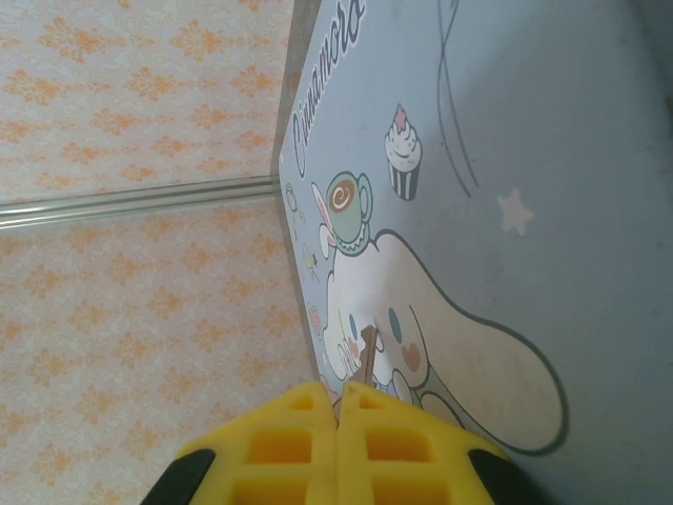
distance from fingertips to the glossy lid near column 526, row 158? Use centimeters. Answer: 6.4
